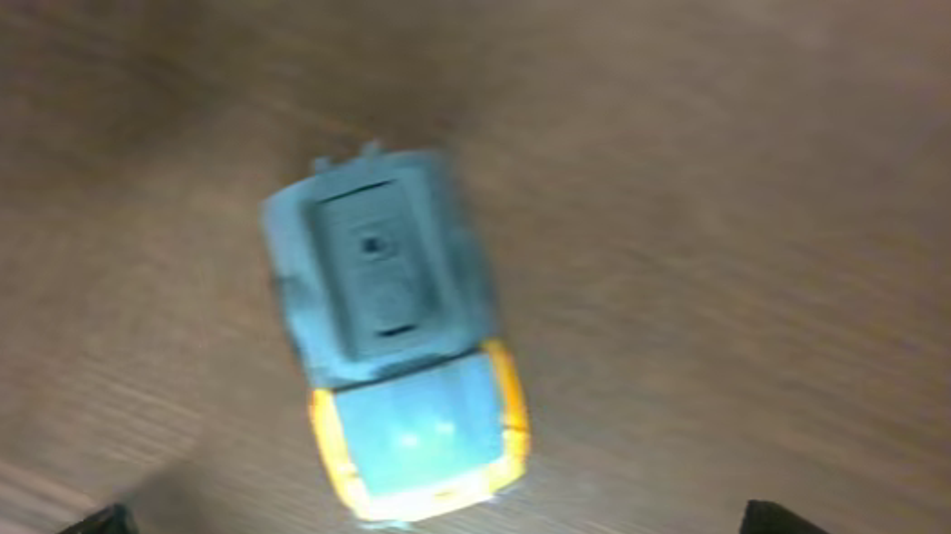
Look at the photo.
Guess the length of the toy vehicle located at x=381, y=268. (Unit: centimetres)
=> Looks like 9.4 centimetres.
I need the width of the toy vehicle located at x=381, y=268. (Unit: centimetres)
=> I'd estimate 4.8 centimetres.
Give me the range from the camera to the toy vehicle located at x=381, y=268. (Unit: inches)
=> The depth is 5.4 inches.
